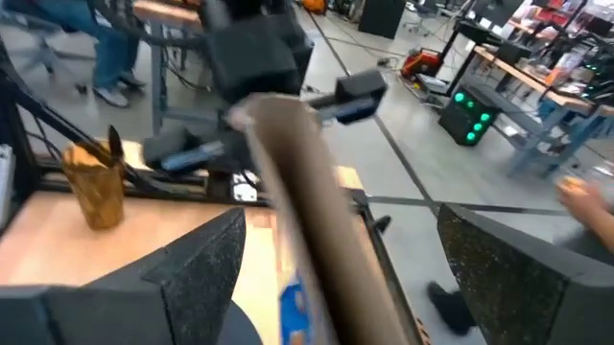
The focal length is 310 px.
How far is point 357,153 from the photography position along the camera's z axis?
2.670 meters

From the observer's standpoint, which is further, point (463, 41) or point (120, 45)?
point (463, 41)

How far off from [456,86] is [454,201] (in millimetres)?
1974

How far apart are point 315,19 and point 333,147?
3629mm

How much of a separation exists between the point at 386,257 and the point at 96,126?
2056 mm

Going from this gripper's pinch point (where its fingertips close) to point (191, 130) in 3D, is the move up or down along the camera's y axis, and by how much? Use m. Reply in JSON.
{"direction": "up", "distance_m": 0.047}

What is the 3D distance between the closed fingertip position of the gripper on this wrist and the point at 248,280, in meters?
0.533

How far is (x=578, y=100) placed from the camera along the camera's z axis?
261.7 cm

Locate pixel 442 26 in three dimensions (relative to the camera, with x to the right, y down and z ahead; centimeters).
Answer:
(214.8, -225.6, 484.3)

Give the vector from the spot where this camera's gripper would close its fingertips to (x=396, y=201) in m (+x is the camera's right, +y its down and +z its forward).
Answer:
(0.662, 0.212, 2.189)

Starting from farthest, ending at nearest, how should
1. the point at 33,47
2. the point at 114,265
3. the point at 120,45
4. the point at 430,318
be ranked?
the point at 33,47 > the point at 120,45 > the point at 430,318 > the point at 114,265

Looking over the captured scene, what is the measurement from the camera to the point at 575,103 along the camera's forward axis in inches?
101.64

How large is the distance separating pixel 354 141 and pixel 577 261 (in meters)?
2.797

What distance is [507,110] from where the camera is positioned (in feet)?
9.937

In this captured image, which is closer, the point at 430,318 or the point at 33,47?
the point at 430,318

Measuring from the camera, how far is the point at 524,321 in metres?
0.068

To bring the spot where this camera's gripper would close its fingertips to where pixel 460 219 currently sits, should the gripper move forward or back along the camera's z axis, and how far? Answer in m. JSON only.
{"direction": "back", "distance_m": 0.018}

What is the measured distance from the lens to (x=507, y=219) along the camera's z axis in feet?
8.213

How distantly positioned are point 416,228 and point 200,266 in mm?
2230

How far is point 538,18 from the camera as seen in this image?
330.9cm

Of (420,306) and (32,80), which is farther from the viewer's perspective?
(32,80)

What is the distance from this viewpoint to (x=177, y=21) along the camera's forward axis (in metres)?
1.626

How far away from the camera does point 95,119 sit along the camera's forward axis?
6.722 ft

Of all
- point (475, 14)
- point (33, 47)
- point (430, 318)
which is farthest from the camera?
point (475, 14)

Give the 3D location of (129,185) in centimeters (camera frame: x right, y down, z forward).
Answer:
(-37.5, 3.2, 66.2)

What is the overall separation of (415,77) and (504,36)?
1.233 m

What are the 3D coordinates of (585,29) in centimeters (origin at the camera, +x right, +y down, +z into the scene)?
(295.2, -148.8, 326.1)
